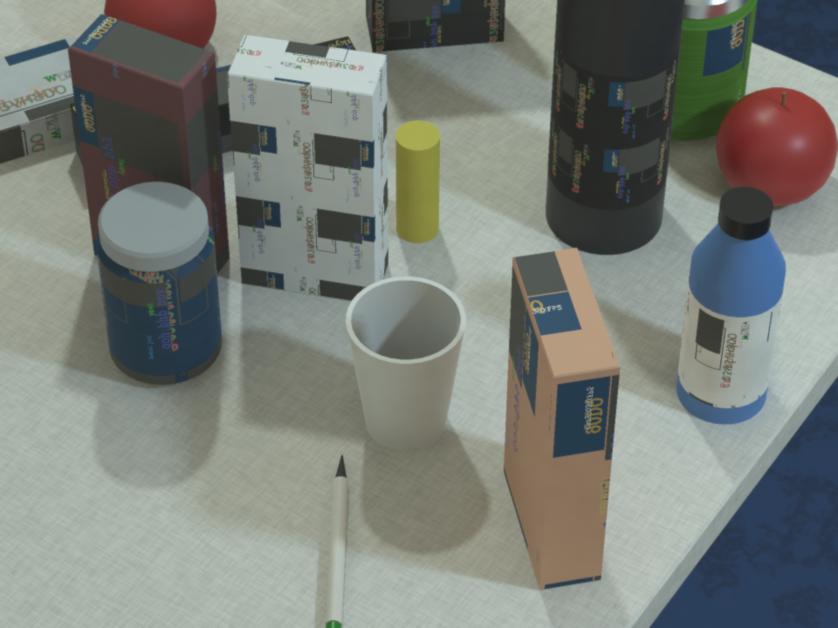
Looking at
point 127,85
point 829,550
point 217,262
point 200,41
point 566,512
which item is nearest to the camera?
point 566,512

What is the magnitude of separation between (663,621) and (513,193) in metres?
0.968

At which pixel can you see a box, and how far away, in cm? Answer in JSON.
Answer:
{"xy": [559, 417], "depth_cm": 130.4}

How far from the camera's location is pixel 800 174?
1.582 metres

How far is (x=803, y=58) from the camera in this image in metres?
3.099

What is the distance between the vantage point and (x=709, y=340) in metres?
1.450

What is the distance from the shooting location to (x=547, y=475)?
1337mm

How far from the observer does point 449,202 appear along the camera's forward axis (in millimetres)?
1628

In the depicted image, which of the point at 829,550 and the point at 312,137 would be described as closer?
the point at 312,137

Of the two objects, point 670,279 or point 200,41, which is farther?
point 200,41

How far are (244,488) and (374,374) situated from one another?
0.352 ft

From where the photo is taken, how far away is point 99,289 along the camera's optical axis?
157.3 cm

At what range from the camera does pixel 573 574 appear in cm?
140.6

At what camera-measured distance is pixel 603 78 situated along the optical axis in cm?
148.9

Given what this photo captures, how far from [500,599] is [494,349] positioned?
192 mm

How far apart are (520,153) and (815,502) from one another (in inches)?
41.49

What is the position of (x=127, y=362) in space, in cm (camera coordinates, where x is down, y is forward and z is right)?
(2.9, 150.5, -17.6)

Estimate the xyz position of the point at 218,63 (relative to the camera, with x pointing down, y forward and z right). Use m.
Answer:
(-0.173, 1.724, -0.138)
